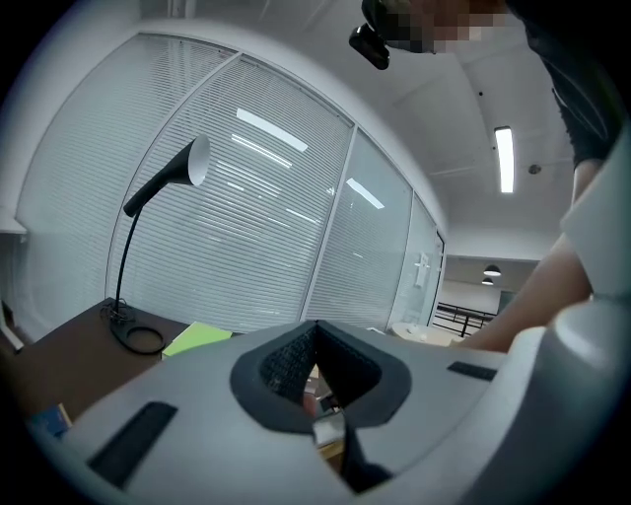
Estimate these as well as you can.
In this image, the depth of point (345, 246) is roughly 40.5 in.
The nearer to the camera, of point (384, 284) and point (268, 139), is point (268, 139).
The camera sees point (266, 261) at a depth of 30.0 in.
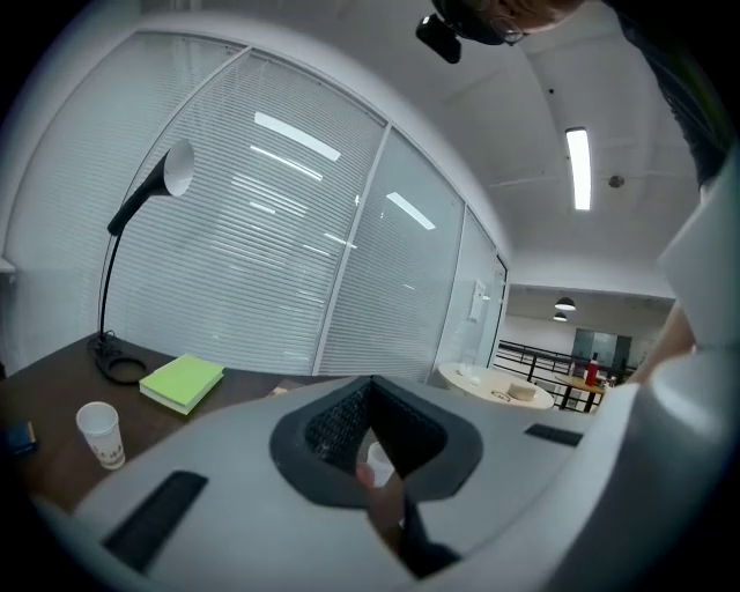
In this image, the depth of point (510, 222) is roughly 105.8 in.
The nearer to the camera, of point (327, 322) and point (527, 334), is point (327, 322).
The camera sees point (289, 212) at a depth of 27.9 in.
